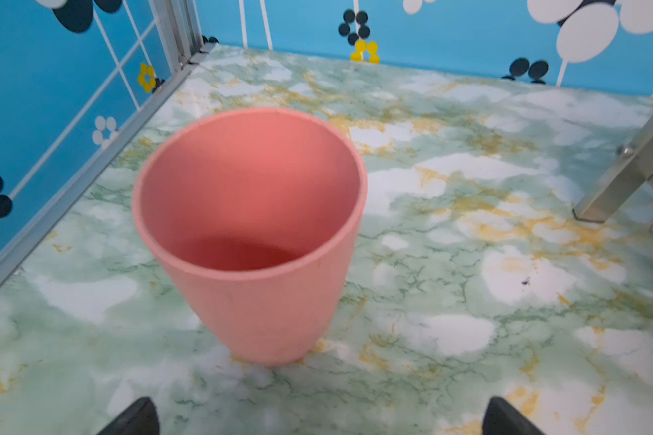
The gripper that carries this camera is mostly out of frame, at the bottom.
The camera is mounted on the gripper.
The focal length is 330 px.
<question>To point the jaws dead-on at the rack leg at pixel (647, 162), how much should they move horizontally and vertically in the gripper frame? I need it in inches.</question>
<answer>Right 8.4in, up 1.0in</answer>
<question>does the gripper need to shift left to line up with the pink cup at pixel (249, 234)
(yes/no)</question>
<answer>Yes</answer>
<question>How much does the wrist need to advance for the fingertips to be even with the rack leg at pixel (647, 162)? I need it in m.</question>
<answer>0.144m</answer>
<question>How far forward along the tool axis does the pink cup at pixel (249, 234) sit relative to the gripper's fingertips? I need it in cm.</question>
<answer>9.7cm</answer>
